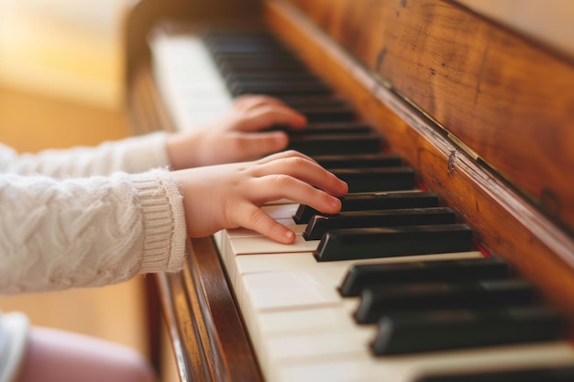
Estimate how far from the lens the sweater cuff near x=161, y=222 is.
57.7cm
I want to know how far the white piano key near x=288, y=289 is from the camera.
51.6cm
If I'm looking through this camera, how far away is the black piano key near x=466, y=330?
47.6cm
